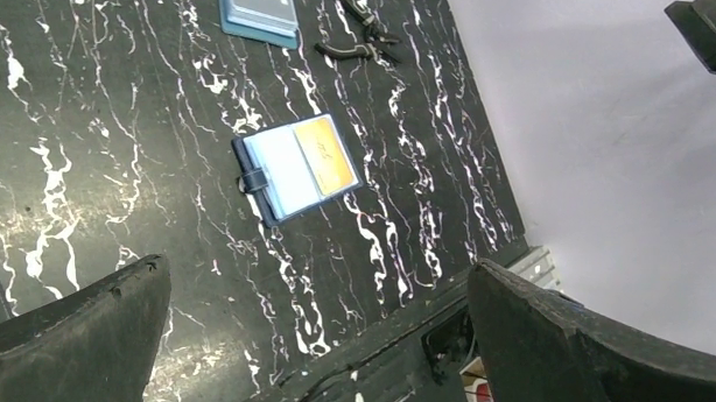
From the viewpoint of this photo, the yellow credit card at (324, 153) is 61.1 centimeters away.
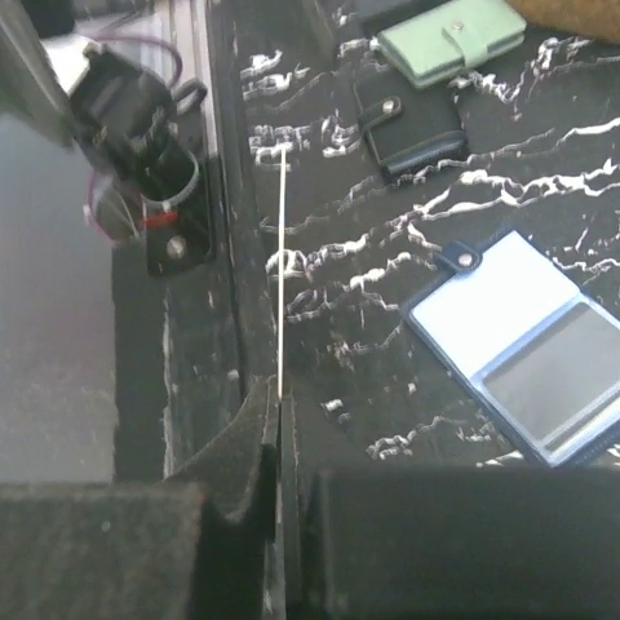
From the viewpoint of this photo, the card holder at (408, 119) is 46.5 centimeters away.
